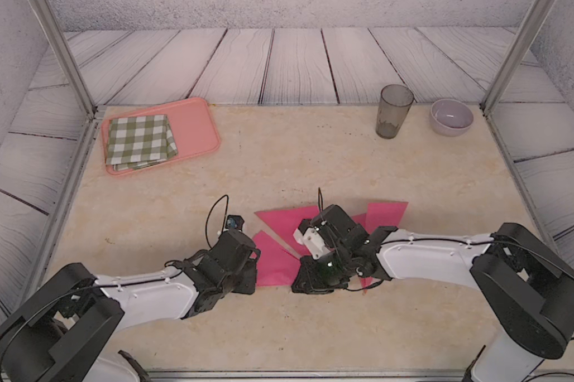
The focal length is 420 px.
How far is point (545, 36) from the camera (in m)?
1.028
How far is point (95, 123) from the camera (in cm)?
123.5
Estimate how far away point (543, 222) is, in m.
1.035
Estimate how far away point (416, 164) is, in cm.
111.0
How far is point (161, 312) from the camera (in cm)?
57.6
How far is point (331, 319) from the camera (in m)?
0.851
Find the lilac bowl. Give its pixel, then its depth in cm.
(449, 116), 116.5 cm
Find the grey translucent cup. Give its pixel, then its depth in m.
(395, 104), 1.070 m
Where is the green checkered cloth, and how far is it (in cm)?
(133, 143), 113.9 cm
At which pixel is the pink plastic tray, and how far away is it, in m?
(194, 121), 1.206 m
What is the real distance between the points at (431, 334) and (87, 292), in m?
0.665
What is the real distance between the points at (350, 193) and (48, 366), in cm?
76.3
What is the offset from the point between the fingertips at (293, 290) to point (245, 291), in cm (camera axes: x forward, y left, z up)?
-5.7, 9.6, 2.0
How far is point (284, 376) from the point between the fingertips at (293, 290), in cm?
15.5
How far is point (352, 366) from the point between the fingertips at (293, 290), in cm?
17.4
